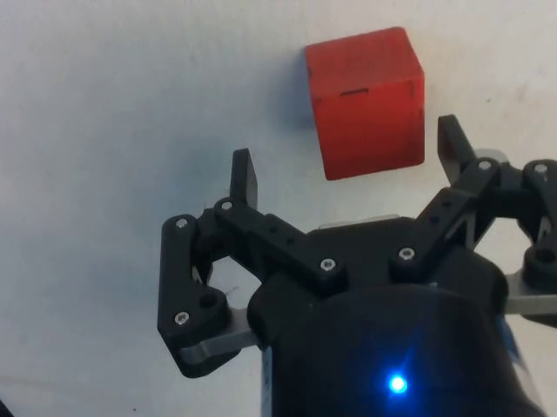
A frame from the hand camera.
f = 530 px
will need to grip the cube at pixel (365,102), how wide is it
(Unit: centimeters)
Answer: 4.9 cm
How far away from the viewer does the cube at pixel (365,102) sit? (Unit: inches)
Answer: 9.2 in
